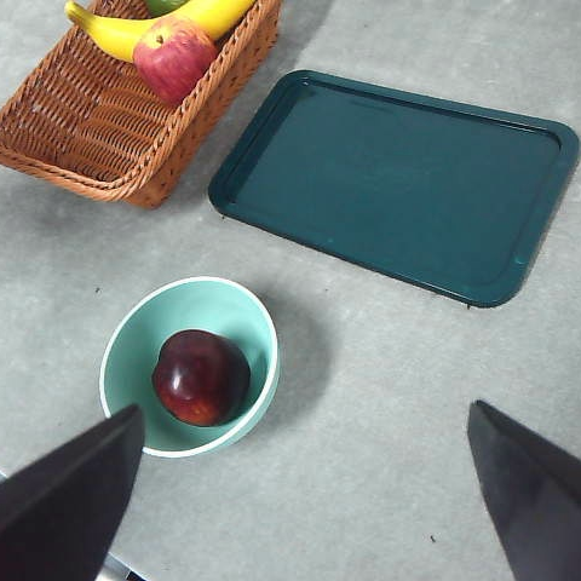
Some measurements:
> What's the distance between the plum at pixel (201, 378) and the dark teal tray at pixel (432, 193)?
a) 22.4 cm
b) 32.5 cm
a)
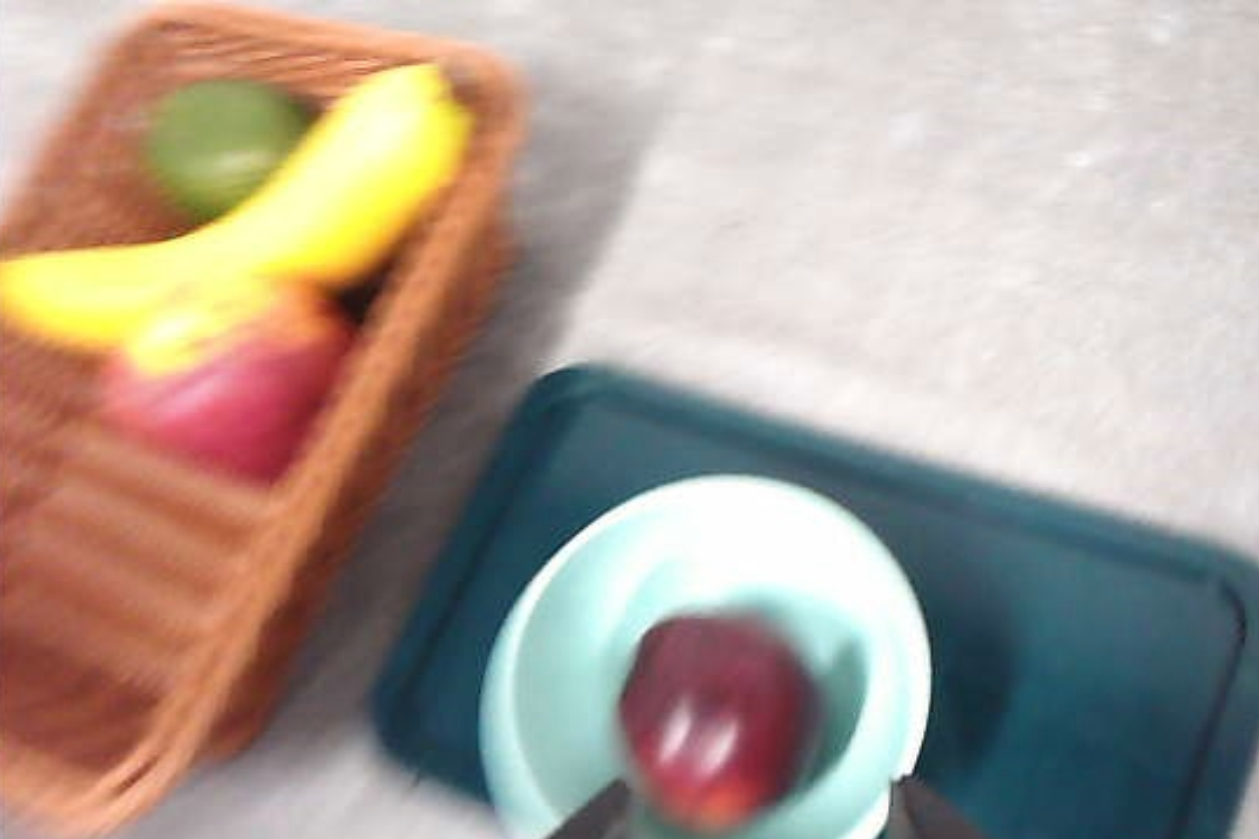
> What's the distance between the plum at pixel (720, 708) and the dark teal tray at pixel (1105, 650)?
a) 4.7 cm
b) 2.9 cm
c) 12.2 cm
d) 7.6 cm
c)
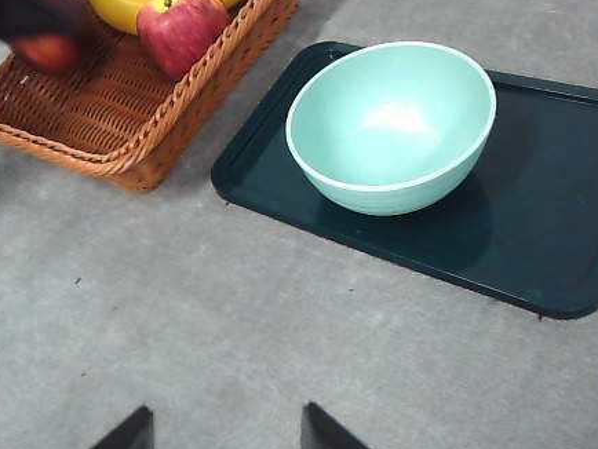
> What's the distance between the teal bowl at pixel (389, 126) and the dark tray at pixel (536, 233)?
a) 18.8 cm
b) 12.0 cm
b)
